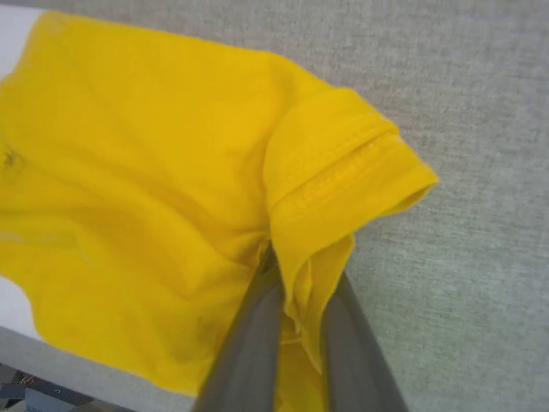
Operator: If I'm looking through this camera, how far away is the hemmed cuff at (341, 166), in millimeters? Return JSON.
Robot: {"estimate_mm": 74}
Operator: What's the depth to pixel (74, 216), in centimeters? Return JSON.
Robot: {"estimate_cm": 10.7}
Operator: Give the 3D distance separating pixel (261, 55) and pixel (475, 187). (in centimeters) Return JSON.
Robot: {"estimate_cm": 7.6}
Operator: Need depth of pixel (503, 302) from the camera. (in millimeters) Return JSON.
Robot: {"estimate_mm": 85}
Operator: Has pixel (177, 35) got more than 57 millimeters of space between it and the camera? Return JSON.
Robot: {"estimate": true}
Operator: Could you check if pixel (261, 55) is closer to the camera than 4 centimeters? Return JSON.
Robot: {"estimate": false}
